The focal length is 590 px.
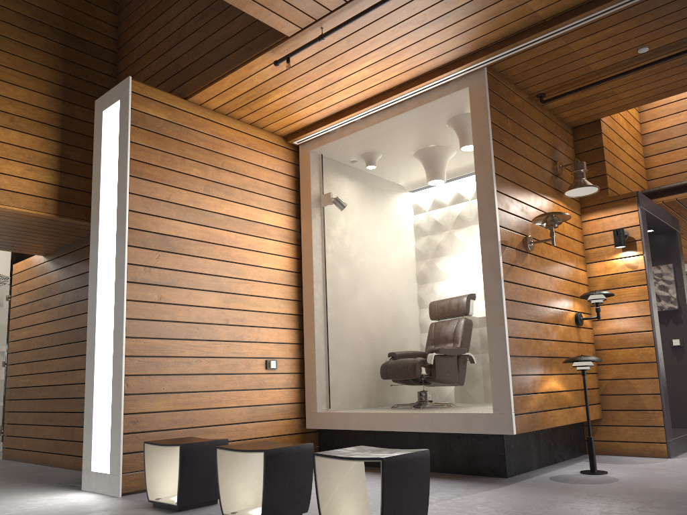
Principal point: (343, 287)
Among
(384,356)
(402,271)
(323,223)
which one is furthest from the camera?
(402,271)

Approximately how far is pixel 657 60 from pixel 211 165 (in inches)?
140

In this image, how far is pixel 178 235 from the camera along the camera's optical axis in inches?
184

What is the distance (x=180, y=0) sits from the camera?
5101 millimetres

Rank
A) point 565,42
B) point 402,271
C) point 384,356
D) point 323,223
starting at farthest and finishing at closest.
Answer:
1. point 402,271
2. point 384,356
3. point 323,223
4. point 565,42

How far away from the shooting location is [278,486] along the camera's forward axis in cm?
302

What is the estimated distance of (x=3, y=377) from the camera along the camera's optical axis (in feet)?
25.8

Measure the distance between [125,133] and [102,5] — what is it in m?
2.13

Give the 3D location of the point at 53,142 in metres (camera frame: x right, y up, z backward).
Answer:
(-2.55, 1.27, -5.22)

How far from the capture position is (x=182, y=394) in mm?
4506

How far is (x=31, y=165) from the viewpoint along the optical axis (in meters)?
5.06

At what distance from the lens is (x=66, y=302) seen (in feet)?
19.8

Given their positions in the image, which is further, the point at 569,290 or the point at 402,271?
the point at 402,271

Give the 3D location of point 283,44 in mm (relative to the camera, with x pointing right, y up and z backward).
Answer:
(-420, 1699, -4159)

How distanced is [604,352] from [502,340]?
173 centimetres

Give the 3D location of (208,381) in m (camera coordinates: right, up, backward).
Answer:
(-1.07, -0.74, -4.69)

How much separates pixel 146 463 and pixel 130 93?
2725mm

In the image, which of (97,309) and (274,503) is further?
(97,309)

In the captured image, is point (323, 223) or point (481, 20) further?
point (323, 223)

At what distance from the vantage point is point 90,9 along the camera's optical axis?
567cm

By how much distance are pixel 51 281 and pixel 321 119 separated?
3385 mm

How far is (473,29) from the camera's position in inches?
160

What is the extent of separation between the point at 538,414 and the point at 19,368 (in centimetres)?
560
